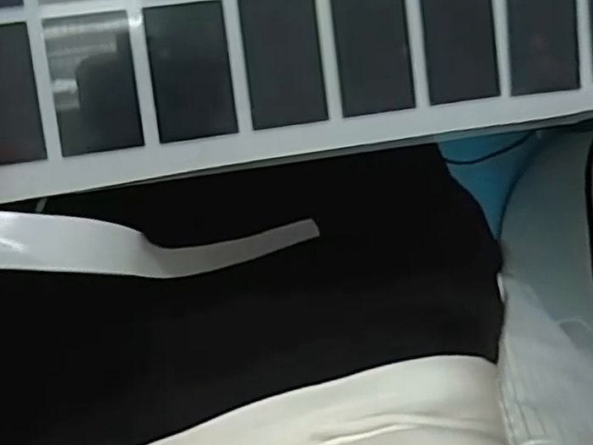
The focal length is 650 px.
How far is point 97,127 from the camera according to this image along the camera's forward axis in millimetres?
184

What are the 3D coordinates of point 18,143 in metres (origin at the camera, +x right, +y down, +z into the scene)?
(-0.081, -0.023, 0.177)

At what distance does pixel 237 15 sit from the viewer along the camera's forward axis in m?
0.19

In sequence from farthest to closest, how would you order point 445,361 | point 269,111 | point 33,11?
point 445,361
point 269,111
point 33,11

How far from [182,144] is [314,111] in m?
0.04

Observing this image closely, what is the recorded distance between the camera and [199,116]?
0.19 meters

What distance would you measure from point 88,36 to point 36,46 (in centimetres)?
1.5

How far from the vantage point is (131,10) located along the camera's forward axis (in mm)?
180

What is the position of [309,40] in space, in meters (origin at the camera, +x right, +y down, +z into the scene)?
(0.003, -0.057, 0.199)

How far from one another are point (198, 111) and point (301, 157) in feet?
0.12

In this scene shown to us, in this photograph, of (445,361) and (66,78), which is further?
(445,361)

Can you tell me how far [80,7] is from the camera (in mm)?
176

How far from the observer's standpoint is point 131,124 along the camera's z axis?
0.611 ft

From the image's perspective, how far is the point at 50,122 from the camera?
179mm

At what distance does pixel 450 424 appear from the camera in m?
0.30

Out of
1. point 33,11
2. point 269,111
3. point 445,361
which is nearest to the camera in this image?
point 33,11

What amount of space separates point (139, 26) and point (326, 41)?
0.190ft

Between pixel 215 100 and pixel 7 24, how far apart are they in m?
0.07

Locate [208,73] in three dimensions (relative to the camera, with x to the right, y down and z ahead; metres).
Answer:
(-0.027, -0.045, 0.191)

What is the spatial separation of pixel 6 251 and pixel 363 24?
12.6cm

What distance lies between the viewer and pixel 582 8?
0.724 feet

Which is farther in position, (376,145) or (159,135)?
(376,145)

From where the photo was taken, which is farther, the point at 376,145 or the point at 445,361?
the point at 445,361
